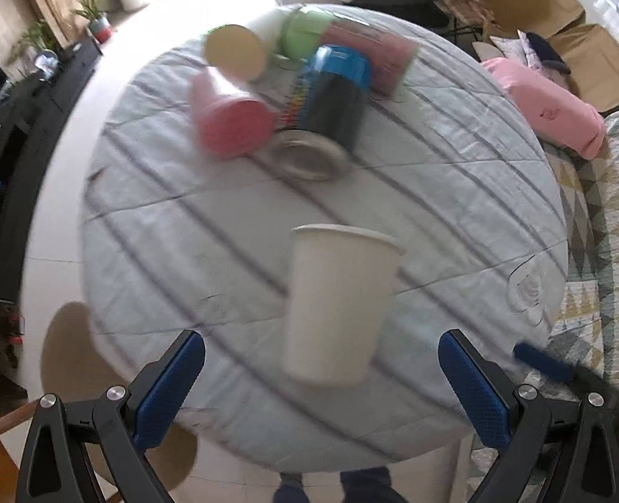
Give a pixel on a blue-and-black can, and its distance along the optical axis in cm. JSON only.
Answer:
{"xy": [326, 103], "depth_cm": 18.4}

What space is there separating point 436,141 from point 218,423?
320 millimetres

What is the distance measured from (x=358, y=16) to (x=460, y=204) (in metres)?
0.31

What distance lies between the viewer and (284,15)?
0.21 m

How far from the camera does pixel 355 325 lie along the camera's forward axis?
0.15m

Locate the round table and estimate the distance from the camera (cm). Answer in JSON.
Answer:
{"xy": [463, 187], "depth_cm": 23.8}

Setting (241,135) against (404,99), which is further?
(404,99)

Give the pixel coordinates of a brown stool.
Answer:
[72, 347]

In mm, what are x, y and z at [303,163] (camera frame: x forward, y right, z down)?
(208, -5, -67)

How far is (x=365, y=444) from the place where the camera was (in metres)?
0.18

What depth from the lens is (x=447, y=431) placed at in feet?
0.61

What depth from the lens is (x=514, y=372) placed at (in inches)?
7.74

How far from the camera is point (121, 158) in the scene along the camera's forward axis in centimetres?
22.3

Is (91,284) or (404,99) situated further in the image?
(404,99)

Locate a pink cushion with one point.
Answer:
(551, 108)

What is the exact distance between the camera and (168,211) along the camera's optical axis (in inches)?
8.39

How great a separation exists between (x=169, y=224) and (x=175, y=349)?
146 mm

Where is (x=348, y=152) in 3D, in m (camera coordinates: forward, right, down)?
(0.192, 0.027, -0.070)

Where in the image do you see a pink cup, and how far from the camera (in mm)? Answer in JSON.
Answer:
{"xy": [229, 117], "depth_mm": 190}

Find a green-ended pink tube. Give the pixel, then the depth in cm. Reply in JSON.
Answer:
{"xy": [383, 55], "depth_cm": 20.8}

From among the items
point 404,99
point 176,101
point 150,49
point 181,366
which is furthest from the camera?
point 150,49

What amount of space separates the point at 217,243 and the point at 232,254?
15mm

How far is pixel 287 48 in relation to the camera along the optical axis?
23.5 centimetres
